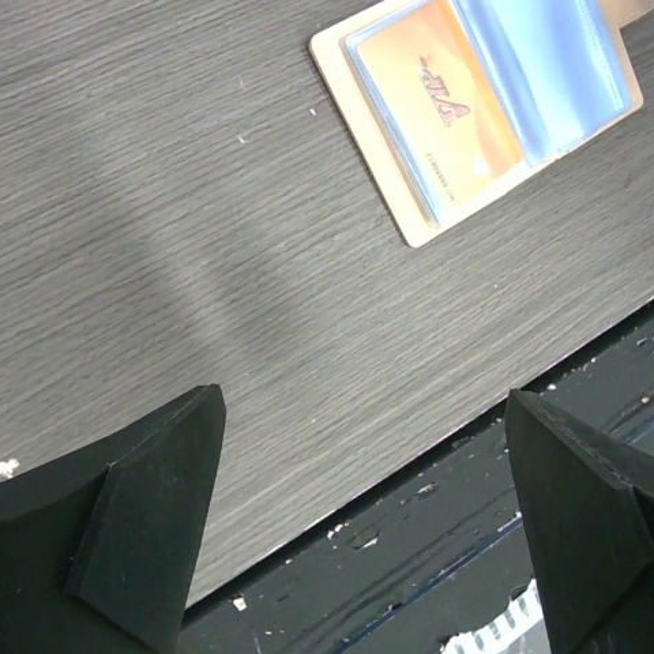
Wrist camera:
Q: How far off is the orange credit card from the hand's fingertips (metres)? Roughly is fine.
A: roughly 0.18 m
